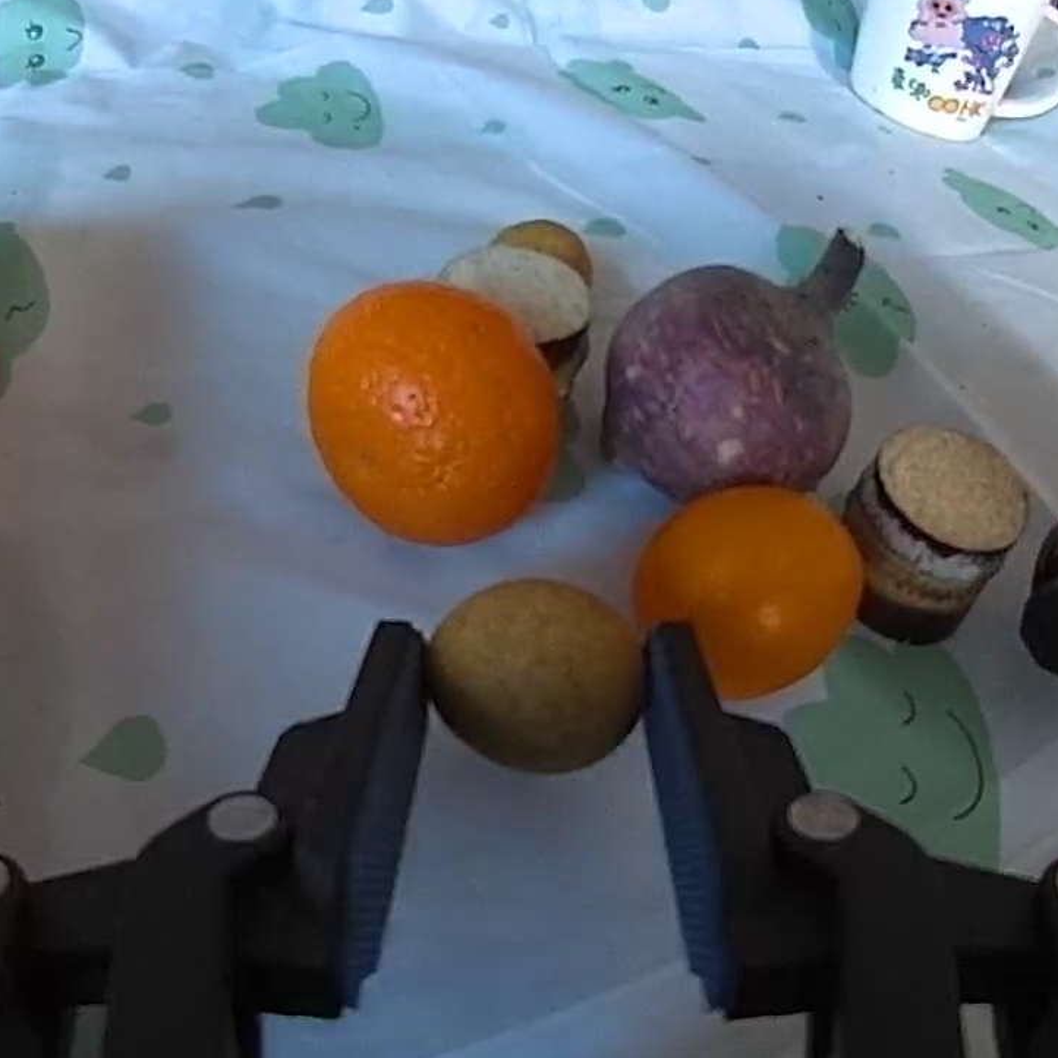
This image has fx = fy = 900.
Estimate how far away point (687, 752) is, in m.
0.089
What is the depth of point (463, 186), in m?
0.264
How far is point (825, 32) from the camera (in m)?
0.429
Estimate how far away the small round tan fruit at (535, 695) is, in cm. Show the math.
Physical span ≈ 2.5 cm
Edge pixels: (535, 579), (535, 771)
Span in the image = 771 − 579 = 192 px
Distance = focal length × physical span / span in the image = 900 × 2.5 / 192 = 11.7 cm
